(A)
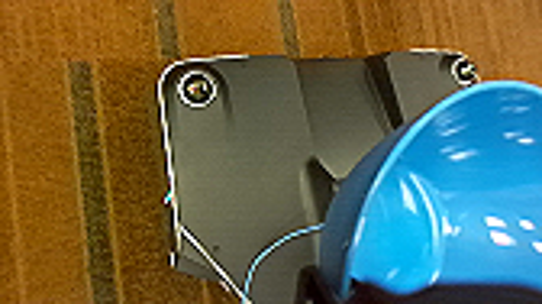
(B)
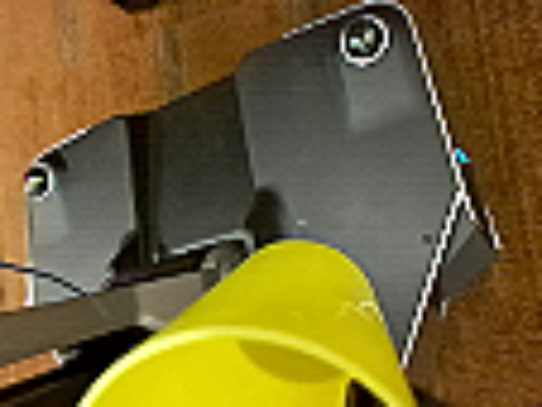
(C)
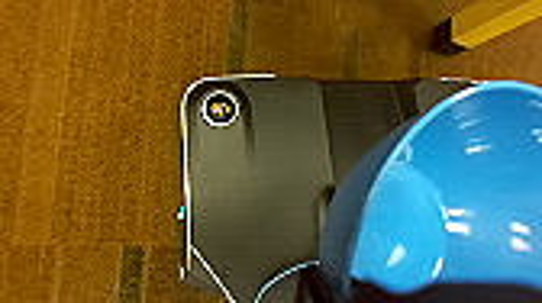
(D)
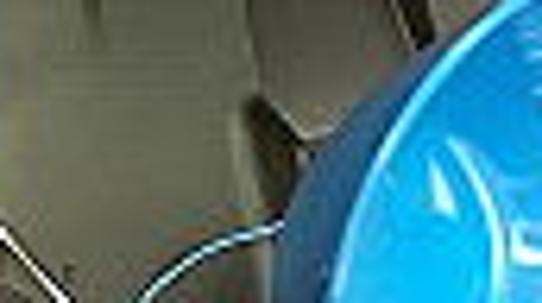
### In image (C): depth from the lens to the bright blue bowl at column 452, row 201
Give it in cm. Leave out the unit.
17.0

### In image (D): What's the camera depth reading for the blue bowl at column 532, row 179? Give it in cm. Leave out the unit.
19.5

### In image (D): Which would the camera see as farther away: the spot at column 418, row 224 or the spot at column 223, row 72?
spot at column 223, row 72

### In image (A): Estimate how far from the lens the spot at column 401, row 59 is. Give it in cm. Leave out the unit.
58.4

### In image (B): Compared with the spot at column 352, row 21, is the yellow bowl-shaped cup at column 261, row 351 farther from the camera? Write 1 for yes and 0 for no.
0

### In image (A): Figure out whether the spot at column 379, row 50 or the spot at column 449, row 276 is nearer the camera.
spot at column 449, row 276

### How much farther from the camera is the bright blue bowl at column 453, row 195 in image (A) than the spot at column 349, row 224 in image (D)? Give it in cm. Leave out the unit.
4.5

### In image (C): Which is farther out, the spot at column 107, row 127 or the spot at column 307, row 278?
spot at column 107, row 127

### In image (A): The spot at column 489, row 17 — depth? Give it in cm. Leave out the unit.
110.6

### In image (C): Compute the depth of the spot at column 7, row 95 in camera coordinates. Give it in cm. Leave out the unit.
63.0

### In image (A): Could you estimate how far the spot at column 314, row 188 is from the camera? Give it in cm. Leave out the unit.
46.3

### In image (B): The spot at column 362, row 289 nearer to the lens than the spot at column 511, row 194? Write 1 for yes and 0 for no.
1

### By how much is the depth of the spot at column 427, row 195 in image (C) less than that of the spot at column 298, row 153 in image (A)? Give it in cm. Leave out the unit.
30.0

